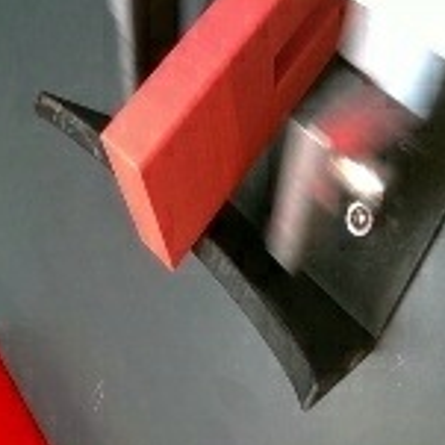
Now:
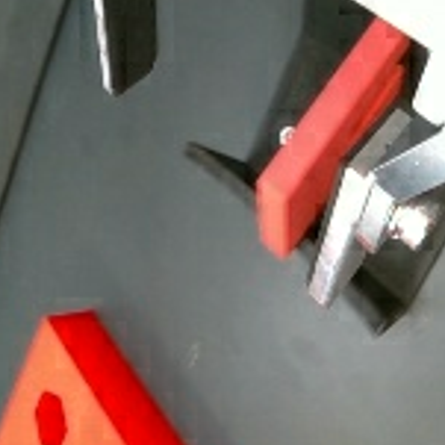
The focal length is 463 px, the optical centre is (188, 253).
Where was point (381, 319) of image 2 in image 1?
[311, 383]
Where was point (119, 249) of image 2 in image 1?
[14, 254]
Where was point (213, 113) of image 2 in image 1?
[121, 70]
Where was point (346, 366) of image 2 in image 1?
[291, 425]
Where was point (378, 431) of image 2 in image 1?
out of view
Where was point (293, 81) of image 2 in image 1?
hidden
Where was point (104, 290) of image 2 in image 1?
out of view
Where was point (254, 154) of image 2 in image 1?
hidden
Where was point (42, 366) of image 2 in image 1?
out of view
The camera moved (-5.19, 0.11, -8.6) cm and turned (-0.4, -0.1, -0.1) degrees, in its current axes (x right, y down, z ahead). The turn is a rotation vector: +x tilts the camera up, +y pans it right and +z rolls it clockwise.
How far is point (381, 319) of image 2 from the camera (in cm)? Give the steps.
Match in image 1: (311, 383)
Lens distortion: small, but non-square pixels can throw off triangulation
Depth ≈ 19.7 cm
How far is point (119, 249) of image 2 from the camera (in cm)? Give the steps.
Match in image 1: (14, 254)
Lens distortion: small
Corrected for the turn = (14, 254) rotated by (0.4, 0.1, 0.1) degrees = (15, 250)
Shift in x = 15 − 119 = -104 px
Pixels from centre = 15 − 188 = -173 px
Depth = (focal length × move right − pixels from centre × move ahead) ÷ shift = (463 × (-5.19) − (-173) × (-8.6)) ÷ (-104) = (-2402.97 − 1487.8) ÷ (-104) = -3890.77 ÷ (-104) = 37.4 cm
